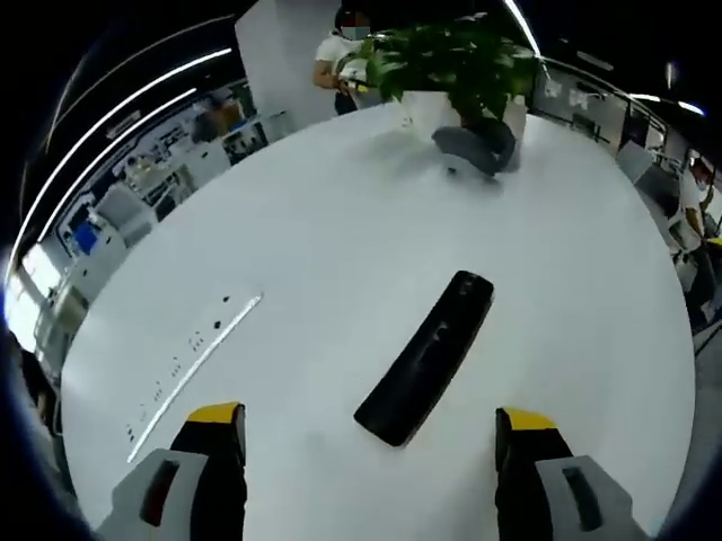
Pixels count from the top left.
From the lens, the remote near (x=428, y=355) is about 6.4 inches away.
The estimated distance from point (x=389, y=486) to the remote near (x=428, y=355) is 3.9 inches.
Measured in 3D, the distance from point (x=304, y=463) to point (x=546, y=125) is 49.7 inches.
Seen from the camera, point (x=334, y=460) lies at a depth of 5.3 inches.
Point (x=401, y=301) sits 8.2 inches from the camera.
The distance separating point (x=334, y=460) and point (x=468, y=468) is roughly 3.7 inches.
